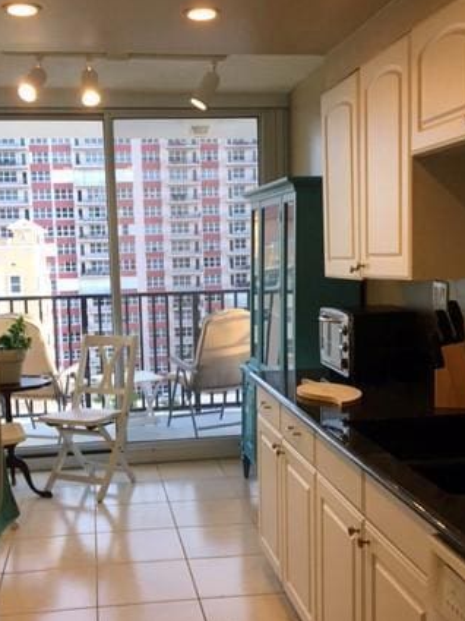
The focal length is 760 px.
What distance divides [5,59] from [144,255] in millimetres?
1721

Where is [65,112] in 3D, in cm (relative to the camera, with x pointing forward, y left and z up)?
(492, 108, 128)

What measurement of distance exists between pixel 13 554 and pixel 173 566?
2.72ft

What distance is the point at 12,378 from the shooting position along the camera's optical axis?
4.28m

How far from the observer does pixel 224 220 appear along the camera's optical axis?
5390 millimetres

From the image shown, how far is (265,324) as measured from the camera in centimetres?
452

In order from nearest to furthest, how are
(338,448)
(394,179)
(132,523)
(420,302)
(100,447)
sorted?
(338,448), (394,179), (420,302), (132,523), (100,447)

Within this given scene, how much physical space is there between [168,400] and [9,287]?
57.4 inches

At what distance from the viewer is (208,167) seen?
5.32m

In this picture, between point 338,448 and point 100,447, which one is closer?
point 338,448

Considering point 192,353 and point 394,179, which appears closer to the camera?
point 394,179

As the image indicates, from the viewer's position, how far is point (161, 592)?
3228mm

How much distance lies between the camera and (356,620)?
2145 millimetres

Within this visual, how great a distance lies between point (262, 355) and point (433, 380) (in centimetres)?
174

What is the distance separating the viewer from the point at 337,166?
3299 mm

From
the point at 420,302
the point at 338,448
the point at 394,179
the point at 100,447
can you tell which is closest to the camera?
the point at 338,448

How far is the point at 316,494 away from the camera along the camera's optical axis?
2539 mm

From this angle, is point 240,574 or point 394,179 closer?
point 394,179

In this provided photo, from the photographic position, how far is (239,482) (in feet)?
15.5

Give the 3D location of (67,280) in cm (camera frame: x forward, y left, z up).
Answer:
(542, 118, 21)

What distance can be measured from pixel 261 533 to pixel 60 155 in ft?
9.71

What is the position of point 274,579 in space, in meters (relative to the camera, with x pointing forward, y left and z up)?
(3.34, -0.19, -1.20)

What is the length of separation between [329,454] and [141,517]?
206 centimetres
